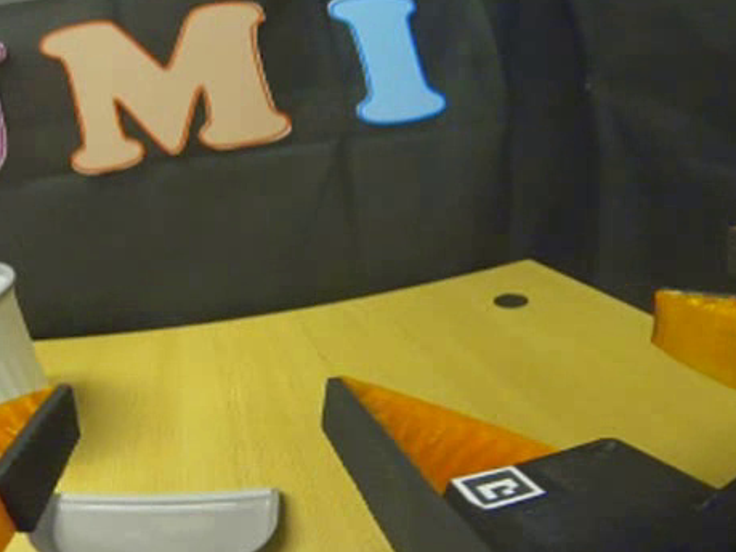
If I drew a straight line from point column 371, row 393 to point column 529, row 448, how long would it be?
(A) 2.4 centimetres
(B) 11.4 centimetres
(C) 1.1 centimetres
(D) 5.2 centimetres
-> D
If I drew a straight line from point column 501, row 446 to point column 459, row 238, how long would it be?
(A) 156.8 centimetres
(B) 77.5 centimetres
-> B
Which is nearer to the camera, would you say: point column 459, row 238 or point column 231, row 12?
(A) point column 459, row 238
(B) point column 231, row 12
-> B
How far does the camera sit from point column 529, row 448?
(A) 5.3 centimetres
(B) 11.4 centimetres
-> B
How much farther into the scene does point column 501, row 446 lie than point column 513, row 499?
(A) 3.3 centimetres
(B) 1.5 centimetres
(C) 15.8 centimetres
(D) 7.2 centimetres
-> A
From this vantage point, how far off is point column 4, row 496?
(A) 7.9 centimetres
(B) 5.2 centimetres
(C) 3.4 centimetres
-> A
